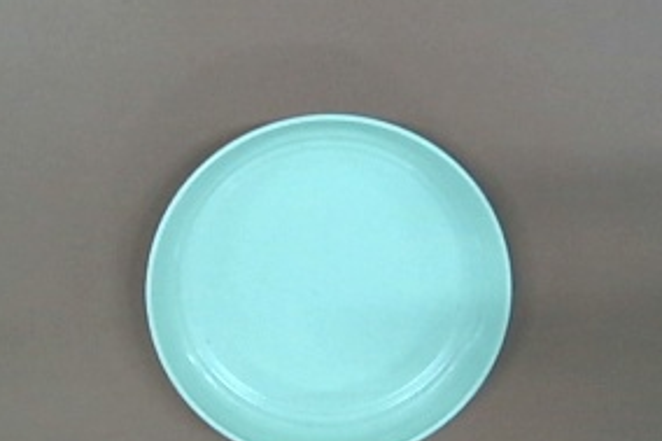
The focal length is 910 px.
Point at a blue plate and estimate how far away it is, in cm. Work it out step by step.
Pixel: (329, 281)
Edges: (148, 289), (511, 289)
Apparent size = 511 − 148 = 363 px
Physical size ≈ 19.8 cm
Depth = focal length × physical size ÷ apparent size = 910 × 19.8 ÷ 363 = 49.6 cm
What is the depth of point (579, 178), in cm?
50.5
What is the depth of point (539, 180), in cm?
50.5
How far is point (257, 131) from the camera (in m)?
0.469
